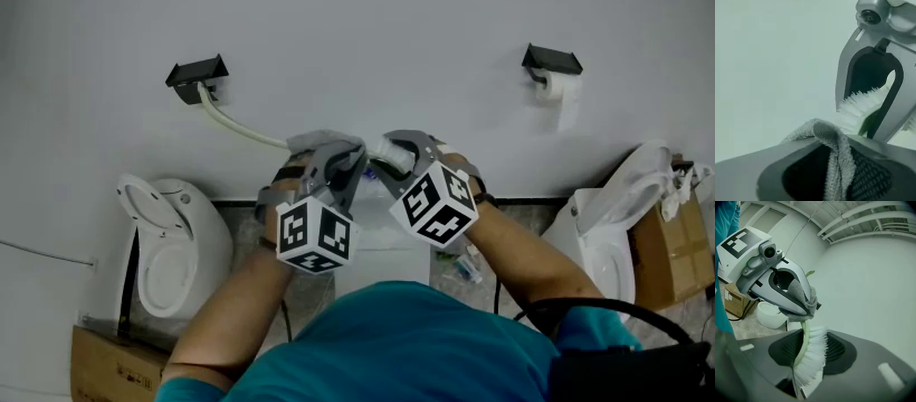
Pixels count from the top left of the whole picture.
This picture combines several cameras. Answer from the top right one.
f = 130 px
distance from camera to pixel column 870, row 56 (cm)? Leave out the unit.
12.6
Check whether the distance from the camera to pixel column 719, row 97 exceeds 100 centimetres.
nope
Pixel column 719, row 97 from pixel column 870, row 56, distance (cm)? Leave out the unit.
58.7
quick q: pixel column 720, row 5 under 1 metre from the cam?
yep
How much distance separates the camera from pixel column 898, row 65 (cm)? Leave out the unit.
10.4
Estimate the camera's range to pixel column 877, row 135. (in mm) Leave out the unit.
123
